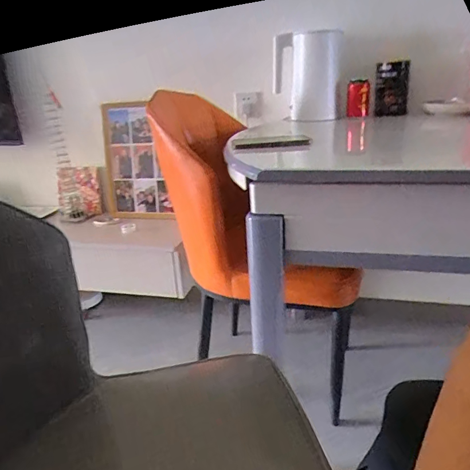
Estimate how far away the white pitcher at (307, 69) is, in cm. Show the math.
Edge pixels: (308, 30), (308, 121)
True span ≈ 27.8 cm
Span in the image = 121 - 30 = 91 px
Focal length ≈ 410 px
Depth = focal length * true span / span in the image = 410 * 27.8 / 91 = 125.3 cm
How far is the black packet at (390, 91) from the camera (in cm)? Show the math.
Edge pixels: (393, 61), (391, 115)
True span ≈ 17.0 cm
Span in the image = sqrt((393 - 391)^2 + (115 - 61)^2) = 54 px
Depth = focal length * true span / span in the image = 410 * 17.0 / 54 = 129.1 cm
